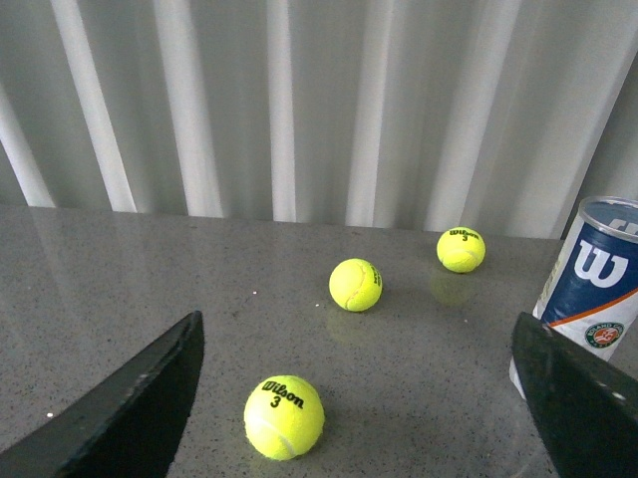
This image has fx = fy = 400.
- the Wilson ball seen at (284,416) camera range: 313mm
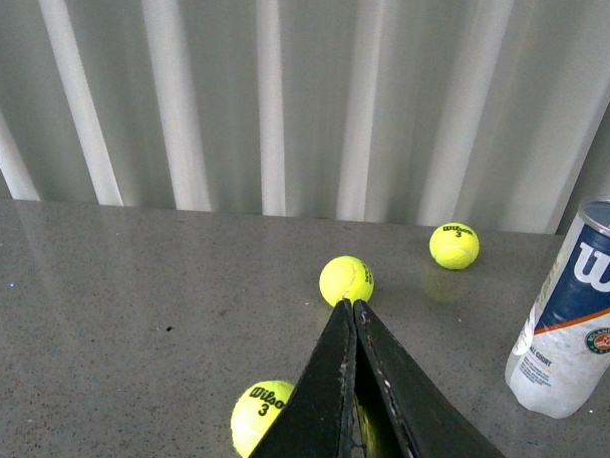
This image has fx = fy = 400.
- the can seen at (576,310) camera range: 315mm
